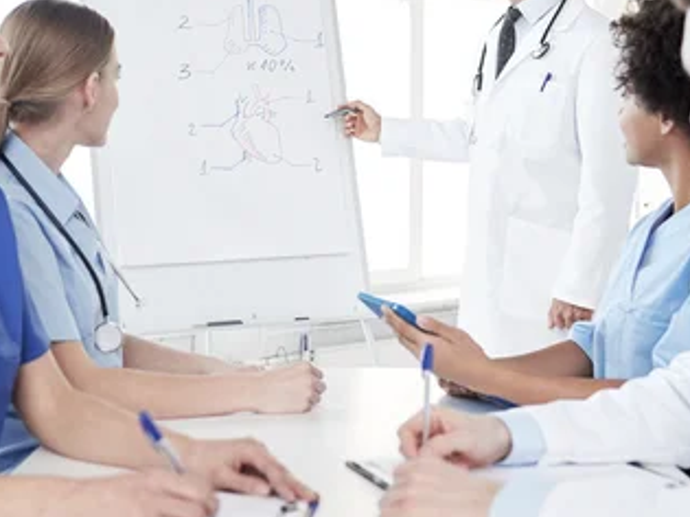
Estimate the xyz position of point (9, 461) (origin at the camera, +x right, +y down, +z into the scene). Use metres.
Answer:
(-0.48, 0.29, 1.60)

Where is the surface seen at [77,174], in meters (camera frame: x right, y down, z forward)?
(-0.77, -0.24, 3.20)

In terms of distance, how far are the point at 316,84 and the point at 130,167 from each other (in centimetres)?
54

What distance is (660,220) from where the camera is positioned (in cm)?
188

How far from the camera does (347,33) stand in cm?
399

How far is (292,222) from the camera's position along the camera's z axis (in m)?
2.74

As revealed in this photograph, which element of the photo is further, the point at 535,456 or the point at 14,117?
the point at 14,117

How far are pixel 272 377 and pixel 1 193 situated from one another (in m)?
0.49

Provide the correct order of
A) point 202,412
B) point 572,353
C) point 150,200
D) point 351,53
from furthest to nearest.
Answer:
point 351,53
point 150,200
point 572,353
point 202,412

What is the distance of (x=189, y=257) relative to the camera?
2611 millimetres

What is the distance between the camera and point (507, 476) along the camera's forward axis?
1.33 meters

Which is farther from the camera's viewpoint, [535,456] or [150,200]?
[150,200]

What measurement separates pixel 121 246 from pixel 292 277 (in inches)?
17.1

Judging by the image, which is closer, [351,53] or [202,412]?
[202,412]

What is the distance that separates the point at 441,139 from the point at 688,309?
1817 millimetres

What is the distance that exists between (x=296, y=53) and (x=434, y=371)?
1.27 meters

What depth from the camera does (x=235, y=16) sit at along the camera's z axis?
271cm

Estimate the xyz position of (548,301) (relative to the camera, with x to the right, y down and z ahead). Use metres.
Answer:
(0.57, 0.12, 3.22)

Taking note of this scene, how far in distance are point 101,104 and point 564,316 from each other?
1506mm

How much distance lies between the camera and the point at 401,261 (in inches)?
168

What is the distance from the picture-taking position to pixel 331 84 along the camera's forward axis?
2.84 m

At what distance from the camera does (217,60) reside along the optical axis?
267 centimetres

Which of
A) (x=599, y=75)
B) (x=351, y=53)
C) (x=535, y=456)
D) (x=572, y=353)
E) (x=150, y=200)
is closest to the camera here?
(x=535, y=456)
